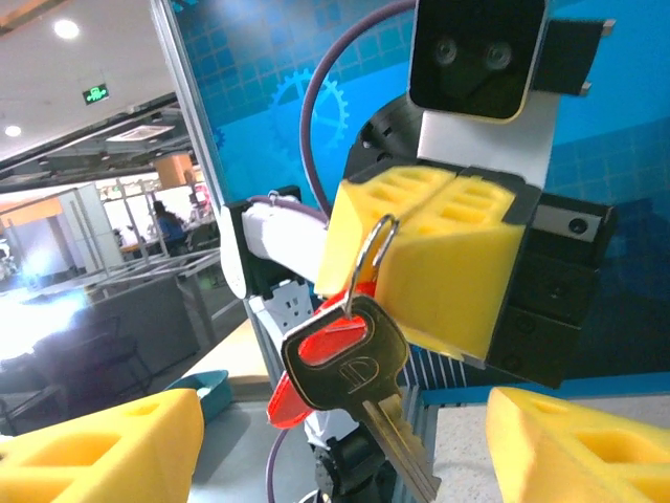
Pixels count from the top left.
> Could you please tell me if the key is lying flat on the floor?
No, it isn't.
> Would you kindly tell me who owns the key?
The photo can't show that.
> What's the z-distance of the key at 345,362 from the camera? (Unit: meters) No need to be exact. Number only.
0.1
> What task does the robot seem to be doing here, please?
Handling or passing a key
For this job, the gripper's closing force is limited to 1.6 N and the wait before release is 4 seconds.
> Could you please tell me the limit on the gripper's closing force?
The gripper's closing force is limited to 1.6 N.
